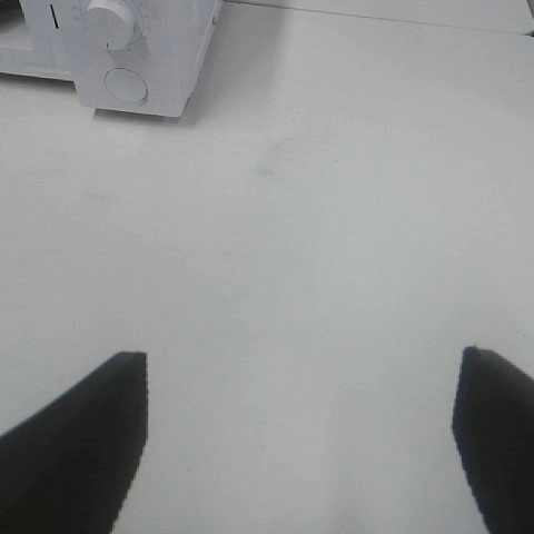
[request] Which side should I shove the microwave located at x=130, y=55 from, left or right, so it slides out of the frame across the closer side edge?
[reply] right
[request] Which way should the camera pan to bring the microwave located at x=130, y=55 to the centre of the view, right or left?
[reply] left
